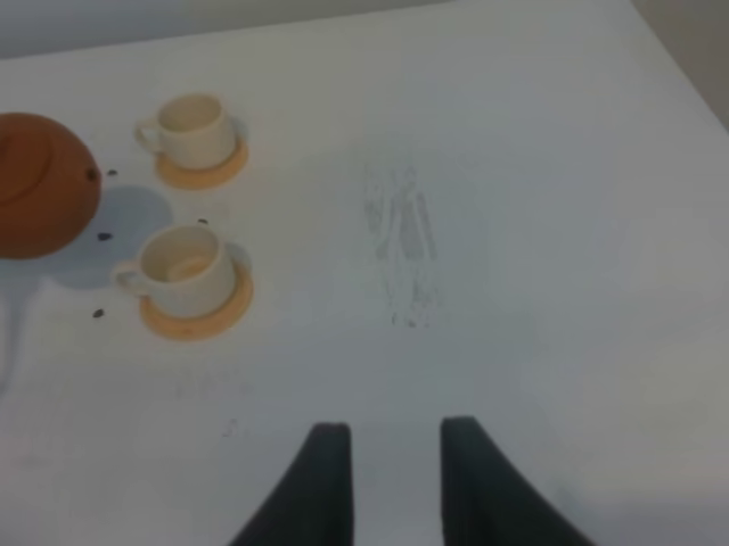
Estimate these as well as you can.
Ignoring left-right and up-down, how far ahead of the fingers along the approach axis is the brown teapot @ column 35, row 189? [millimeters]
236 mm

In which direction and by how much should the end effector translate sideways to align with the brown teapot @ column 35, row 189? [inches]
left by 6.5 in

